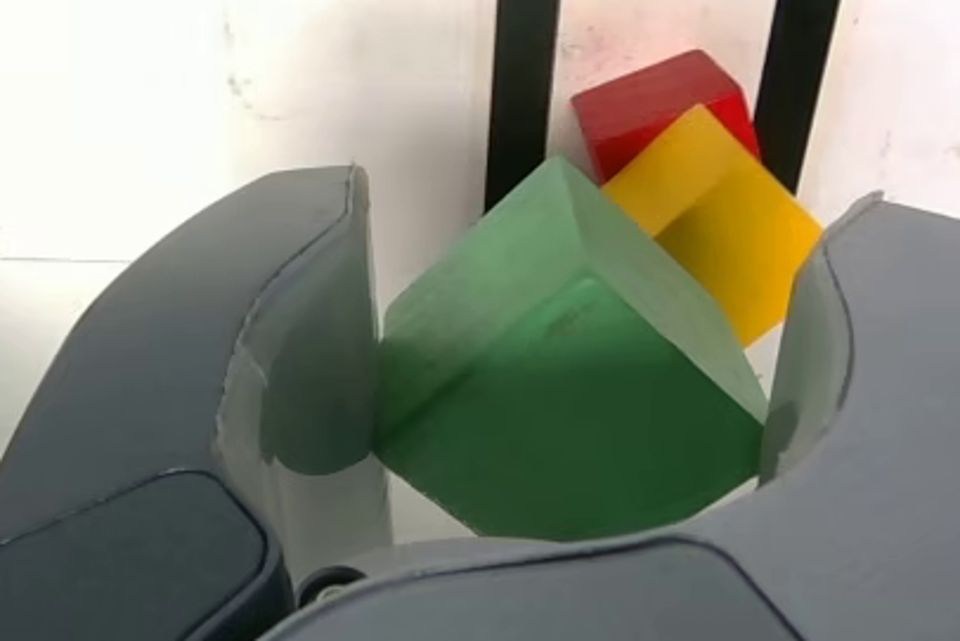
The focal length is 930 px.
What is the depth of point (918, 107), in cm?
27.4
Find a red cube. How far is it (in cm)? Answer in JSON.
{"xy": [623, 112], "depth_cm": 25.2}
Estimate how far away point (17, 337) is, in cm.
32.1
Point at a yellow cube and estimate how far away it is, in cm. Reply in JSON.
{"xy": [696, 190], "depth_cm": 20.3}
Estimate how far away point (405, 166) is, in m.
0.288
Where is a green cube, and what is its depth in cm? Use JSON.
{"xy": [571, 396], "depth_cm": 11.7}
